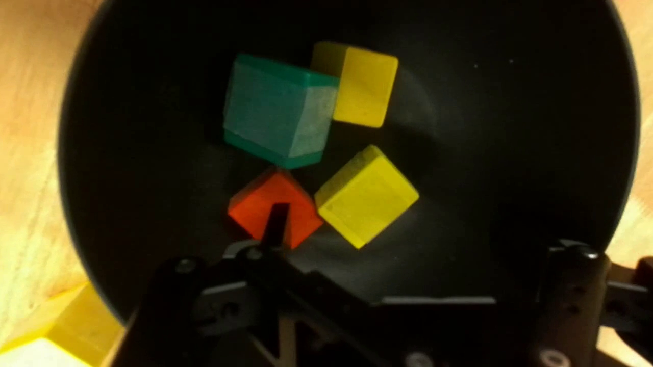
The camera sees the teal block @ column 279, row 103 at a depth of 132 mm.
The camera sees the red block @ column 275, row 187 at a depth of 154 mm.
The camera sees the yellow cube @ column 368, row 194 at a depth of 154 mm.
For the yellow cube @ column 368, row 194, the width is 36 mm.
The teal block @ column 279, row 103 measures 40 mm across.
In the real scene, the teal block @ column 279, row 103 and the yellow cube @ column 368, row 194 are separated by 52 mm, point to point.
